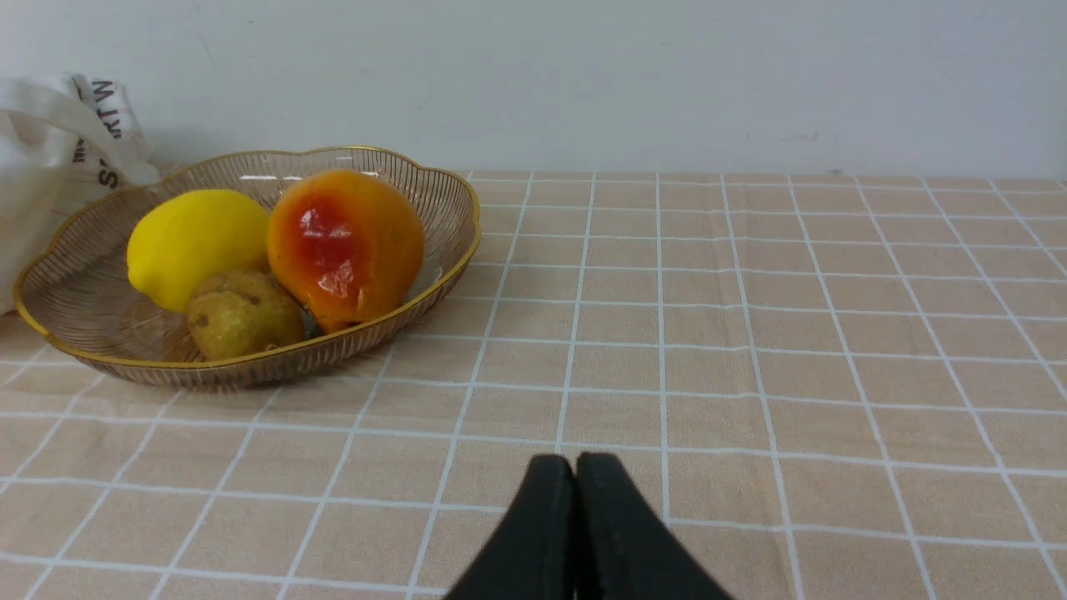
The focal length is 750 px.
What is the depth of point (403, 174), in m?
0.512
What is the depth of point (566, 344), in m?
0.411
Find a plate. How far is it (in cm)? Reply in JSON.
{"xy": [76, 292], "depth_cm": 42.7}
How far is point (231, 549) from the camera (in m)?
0.304
